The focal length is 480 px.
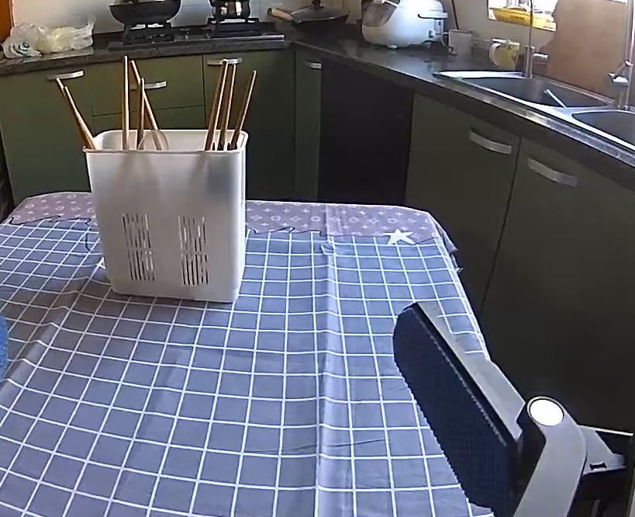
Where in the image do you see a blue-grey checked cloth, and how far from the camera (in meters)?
[200, 445], 0.315 meters

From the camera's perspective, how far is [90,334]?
0.40 meters

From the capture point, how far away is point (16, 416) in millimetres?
302

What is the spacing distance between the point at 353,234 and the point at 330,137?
3.997ft

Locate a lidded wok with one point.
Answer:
[145,5]

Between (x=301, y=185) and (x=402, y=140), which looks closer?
(x=402, y=140)

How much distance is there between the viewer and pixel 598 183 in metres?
0.71

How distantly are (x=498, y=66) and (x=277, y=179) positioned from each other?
114.8 cm

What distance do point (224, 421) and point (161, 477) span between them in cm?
6.6

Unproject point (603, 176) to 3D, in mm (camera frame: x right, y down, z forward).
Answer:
(495, -110, 698)

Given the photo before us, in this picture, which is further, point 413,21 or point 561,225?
point 413,21

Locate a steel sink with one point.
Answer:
(590, 118)

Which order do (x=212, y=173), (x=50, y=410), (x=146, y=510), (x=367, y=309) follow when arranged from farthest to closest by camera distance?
(x=367, y=309) → (x=212, y=173) → (x=50, y=410) → (x=146, y=510)

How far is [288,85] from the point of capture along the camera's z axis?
1946 millimetres

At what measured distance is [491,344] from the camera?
1.06m

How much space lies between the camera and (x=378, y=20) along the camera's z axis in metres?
1.63

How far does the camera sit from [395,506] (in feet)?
0.93

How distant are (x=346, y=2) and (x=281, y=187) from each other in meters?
0.97

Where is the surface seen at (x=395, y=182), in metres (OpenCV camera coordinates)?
(0.232, -0.212, 1.375)

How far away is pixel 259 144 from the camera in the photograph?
6.711 ft

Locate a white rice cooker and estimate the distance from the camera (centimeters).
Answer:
(403, 18), 158.3 centimeters
